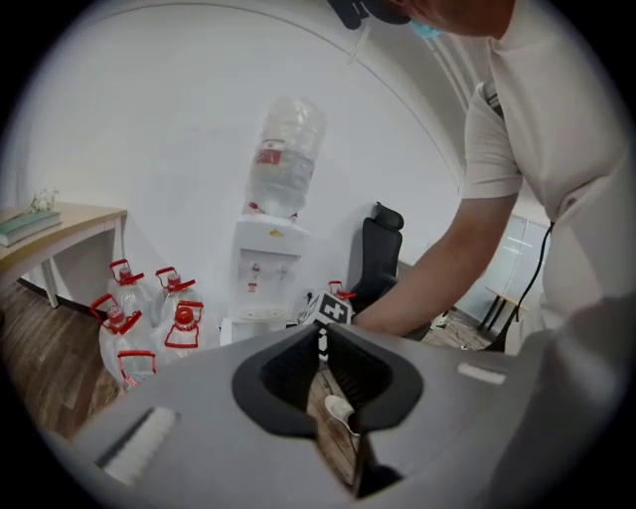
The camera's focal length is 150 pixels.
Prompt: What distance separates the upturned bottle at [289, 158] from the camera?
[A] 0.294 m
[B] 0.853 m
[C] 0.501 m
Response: [C]

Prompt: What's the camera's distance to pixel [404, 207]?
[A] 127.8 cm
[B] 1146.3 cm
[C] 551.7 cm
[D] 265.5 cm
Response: [A]

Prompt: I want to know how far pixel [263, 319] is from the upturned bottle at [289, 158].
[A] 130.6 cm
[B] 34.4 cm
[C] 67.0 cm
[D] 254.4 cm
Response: [C]

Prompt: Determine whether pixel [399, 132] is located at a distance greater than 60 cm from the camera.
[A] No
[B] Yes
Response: [B]

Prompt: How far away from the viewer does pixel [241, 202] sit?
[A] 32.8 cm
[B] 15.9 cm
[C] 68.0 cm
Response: [C]

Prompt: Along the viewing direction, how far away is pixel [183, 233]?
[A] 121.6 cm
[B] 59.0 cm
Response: [B]

